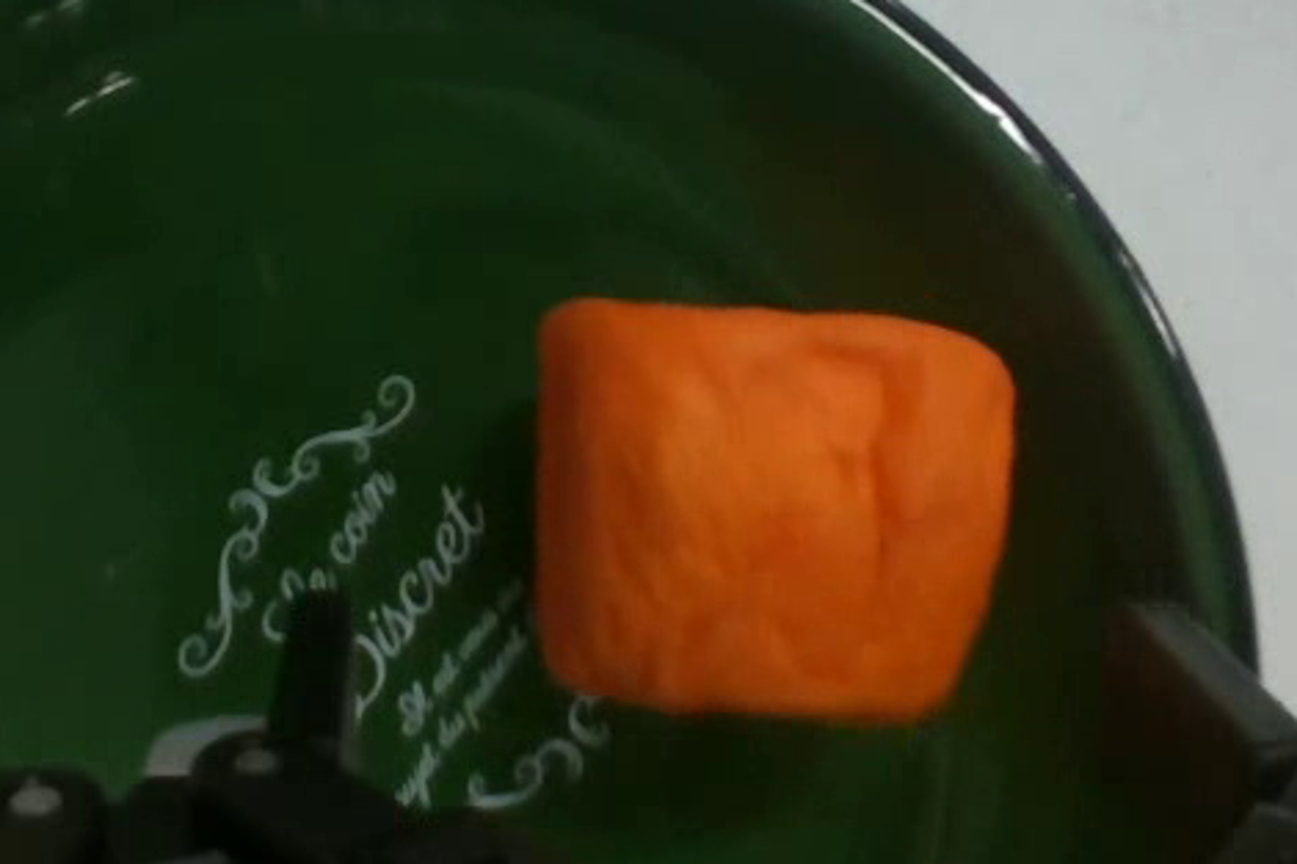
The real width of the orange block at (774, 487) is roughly 5.7 cm.
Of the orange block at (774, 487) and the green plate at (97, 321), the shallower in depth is the orange block.
